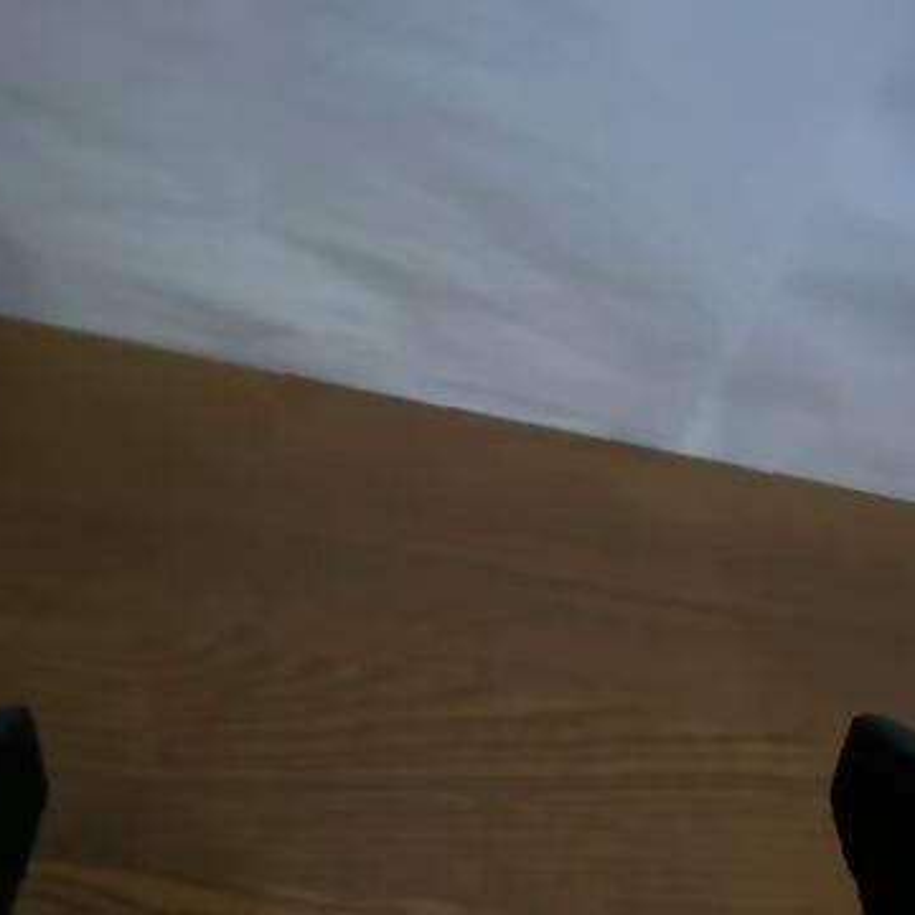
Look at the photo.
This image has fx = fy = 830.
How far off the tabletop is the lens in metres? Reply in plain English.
The camera is 0.362 metres above the tabletop.
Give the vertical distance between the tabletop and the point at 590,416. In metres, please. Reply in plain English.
The point at 590,416 is 0.017 metres above the tabletop.
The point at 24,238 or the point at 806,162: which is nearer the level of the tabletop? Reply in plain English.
The one that's lower is the point at 24,238.
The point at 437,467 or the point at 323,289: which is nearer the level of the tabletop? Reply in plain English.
The one that's lower is the point at 437,467.
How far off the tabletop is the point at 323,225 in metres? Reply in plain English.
Relative to the tabletop, the height of the point at 323,225 is 0.127 metres.
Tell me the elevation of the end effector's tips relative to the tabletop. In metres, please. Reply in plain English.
The fingertips are 0.277 metres off the tabletop.
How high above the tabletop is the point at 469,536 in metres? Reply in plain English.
The point at 469,536 is 0.000 metres above the tabletop.
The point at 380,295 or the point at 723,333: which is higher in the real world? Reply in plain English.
The one that's higher is the point at 723,333.
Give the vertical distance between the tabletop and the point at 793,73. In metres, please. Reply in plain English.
Relative to the tabletop, the height of the point at 793,73 is 0.294 metres.
